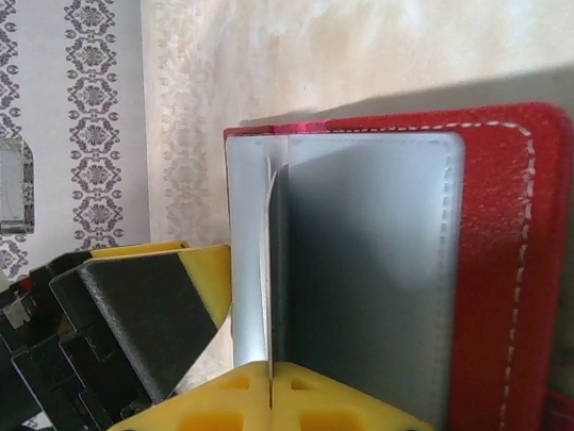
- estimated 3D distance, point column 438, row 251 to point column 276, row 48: 0.110 meters
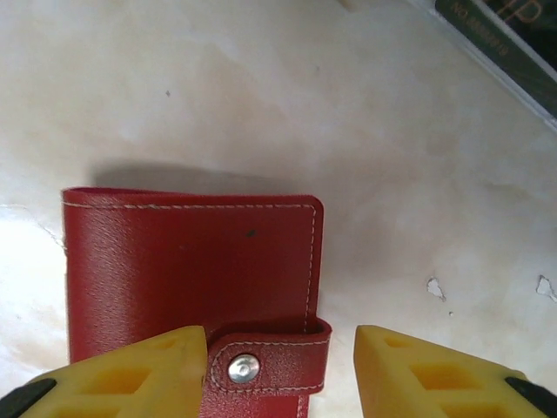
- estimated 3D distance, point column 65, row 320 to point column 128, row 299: 0.037 meters
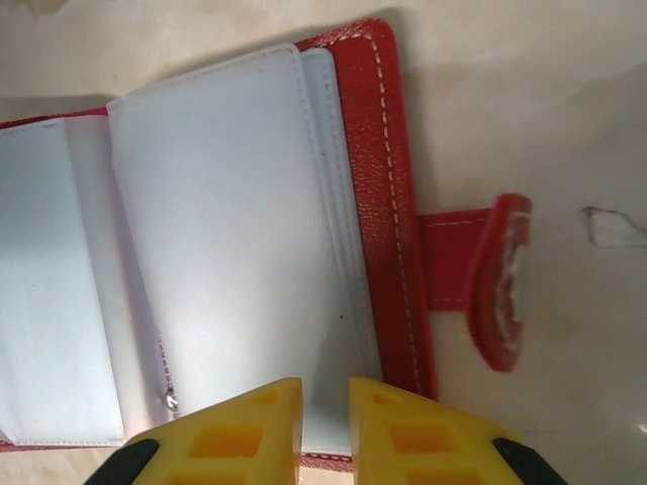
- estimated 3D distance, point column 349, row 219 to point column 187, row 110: 0.046 meters
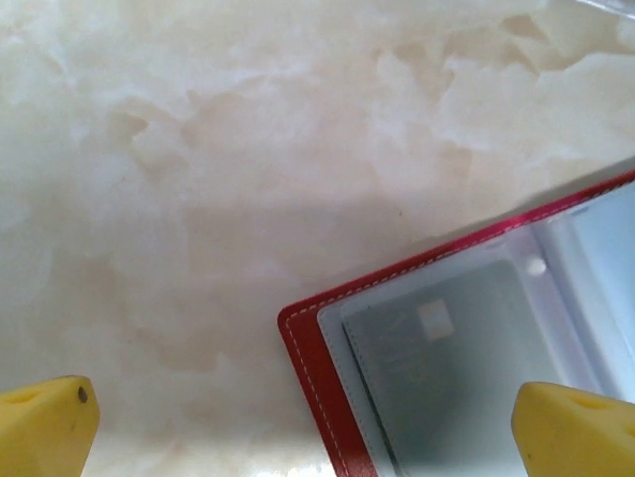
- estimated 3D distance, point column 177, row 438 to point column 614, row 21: 0.194 meters
